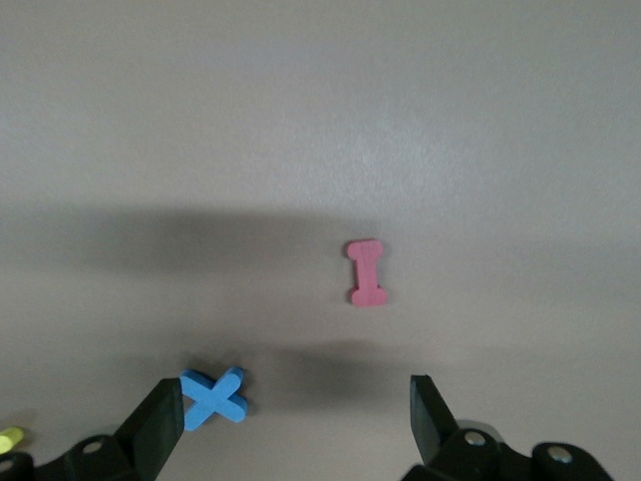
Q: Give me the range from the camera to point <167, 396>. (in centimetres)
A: 13.4 cm.
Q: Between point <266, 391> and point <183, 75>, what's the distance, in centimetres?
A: 15.9 cm.
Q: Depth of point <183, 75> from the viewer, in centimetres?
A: 17.9 cm.
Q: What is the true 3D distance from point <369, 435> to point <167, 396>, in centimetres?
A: 11.4 cm.
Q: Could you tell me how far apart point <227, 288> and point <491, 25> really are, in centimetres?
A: 18.0 cm.
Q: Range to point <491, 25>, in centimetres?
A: 18.4 cm.
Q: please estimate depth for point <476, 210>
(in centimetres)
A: 19.3 cm.
